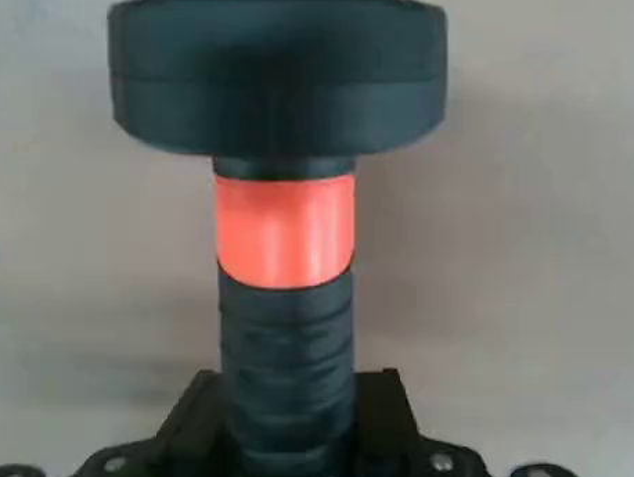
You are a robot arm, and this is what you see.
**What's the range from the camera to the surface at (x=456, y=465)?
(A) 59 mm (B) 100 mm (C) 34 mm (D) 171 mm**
B

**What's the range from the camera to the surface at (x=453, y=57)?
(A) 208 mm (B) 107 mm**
A

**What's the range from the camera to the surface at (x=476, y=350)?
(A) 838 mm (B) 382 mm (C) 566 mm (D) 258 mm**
D

